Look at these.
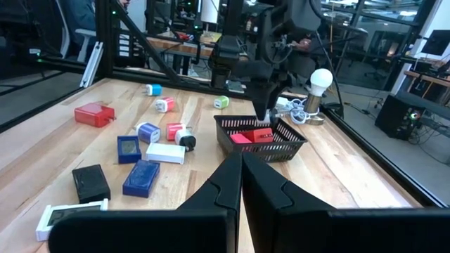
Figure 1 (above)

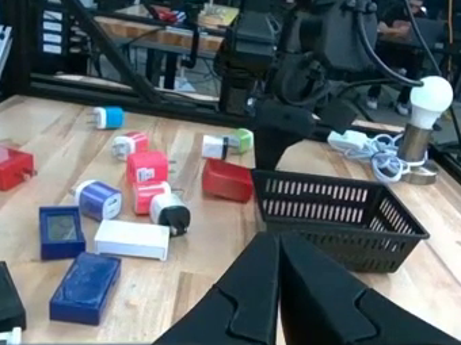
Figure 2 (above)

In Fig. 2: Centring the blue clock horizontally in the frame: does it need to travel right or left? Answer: Right
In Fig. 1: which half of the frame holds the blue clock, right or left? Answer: Left
